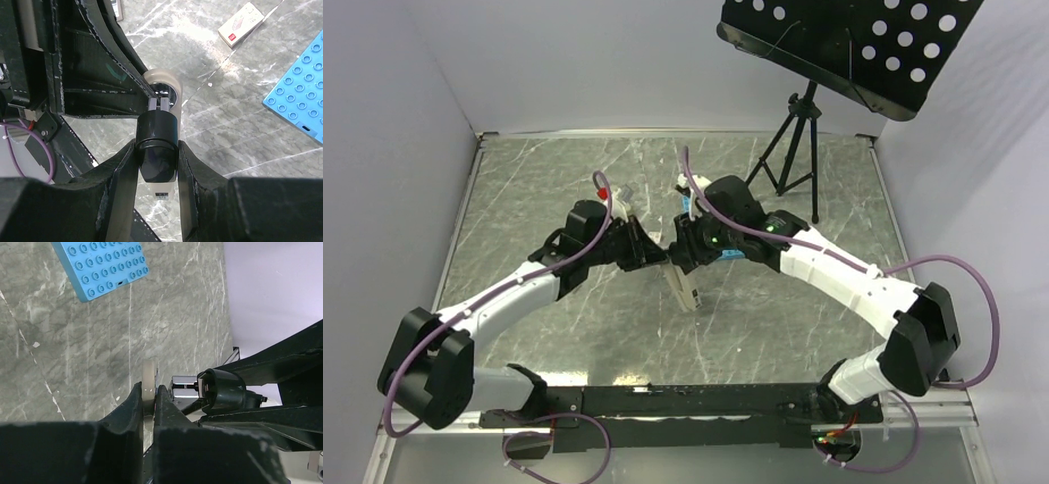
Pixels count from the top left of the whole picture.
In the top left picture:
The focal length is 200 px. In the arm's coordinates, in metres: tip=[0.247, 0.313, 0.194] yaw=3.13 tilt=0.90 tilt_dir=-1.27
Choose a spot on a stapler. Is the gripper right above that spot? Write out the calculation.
Stapler: pixel (157, 132)
Spot straight below the gripper: (203, 127)
Offset right in the picture ~ 0.013 m, after correcting for the viewing angle (in raw pixels, the point is left of the landing spot)
Offset up in the picture ~ 0.012 m, after correcting for the viewing angle (in raw pixels, the point is below the landing spot)
Picture right, in the arm's axes = (cos(yaw), sin(yaw)) = (cos(3.13), sin(3.13)) = (-1.000, 0.012)
Picture up, in the arm's axes = (-sin(yaw), cos(yaw)) = (-0.012, -1.000)
Move = offset right * picture right + offset up * picture up = 0.013 * (-1.000, 0.012) + 0.012 * (-0.012, -1.000) = (-0.013, -0.012) m
New position = tip + move = (0.247, 0.313) + (-0.013, -0.012) = (0.234, 0.301) m
Distance to move = sqrt((-0.013)**2 + (-0.012)**2) = 0.018 m
Lined up (within 0.02 m)? 0.018 < 0.02, so yes
